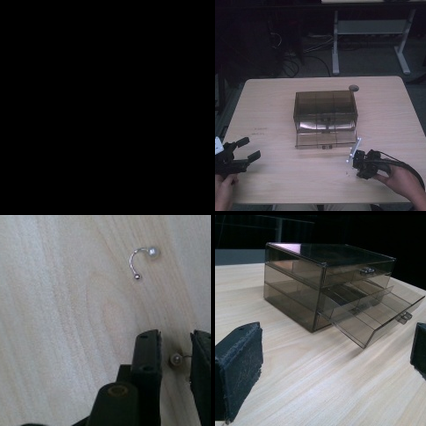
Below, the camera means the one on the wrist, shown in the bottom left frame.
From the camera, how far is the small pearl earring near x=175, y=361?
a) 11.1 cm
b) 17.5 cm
a)
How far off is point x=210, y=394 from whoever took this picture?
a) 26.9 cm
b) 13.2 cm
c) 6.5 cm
c)
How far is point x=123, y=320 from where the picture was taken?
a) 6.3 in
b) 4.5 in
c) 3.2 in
b)
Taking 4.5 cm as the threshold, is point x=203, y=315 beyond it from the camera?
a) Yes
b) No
a)
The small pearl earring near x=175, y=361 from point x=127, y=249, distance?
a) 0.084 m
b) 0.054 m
b)
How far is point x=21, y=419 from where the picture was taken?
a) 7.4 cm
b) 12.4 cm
b)
